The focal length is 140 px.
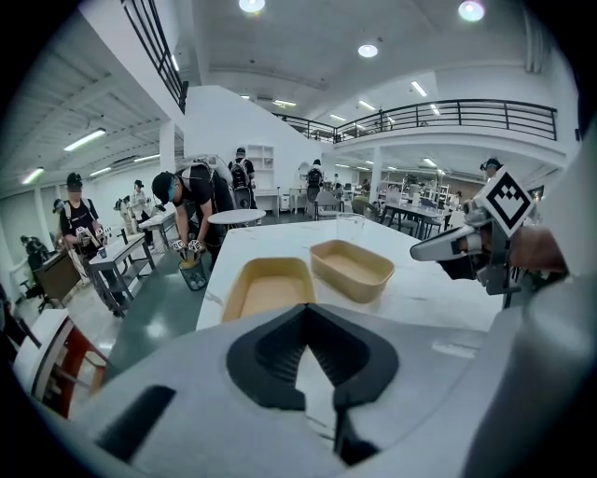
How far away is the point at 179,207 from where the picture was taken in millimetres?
1055

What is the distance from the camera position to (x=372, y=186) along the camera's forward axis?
4653mm

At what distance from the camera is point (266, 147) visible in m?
3.34

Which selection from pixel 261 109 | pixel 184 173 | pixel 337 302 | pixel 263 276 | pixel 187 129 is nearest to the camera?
pixel 337 302

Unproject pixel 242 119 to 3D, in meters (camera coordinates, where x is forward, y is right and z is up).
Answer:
(2.823, -1.530, 3.033)

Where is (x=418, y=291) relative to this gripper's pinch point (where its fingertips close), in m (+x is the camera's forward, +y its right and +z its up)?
(0.119, 0.230, -0.058)

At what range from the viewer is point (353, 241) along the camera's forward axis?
36.5cm

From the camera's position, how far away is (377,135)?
3.84 meters

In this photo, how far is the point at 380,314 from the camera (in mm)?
193

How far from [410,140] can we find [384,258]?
4945mm

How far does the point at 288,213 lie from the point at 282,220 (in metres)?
0.74

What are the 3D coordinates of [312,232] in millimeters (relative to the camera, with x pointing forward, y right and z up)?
(535, 43, 17)

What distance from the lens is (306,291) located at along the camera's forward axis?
240 mm

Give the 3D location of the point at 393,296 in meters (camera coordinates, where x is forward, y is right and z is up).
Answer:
(0.226, 0.171, -0.111)

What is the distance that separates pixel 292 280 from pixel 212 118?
14.332 ft

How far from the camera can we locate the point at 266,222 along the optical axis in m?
3.31

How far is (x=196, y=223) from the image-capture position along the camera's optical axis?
1.73m

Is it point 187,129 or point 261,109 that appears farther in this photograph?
point 261,109

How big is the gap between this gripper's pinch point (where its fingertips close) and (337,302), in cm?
13.8

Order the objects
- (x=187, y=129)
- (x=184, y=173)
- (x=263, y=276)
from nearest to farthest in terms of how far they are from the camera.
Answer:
(x=263, y=276) → (x=184, y=173) → (x=187, y=129)

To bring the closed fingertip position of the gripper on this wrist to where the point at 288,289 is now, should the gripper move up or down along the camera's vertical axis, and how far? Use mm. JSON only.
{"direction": "down", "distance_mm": 45}

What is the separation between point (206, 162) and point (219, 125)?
9.366ft

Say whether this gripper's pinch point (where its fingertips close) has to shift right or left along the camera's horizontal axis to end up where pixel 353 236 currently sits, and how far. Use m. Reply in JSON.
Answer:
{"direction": "right", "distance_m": 0.127}

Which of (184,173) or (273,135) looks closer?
(184,173)

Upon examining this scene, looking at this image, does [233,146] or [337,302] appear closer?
[337,302]

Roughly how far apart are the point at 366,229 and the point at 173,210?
10.704 ft

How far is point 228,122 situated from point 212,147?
74.7 cm
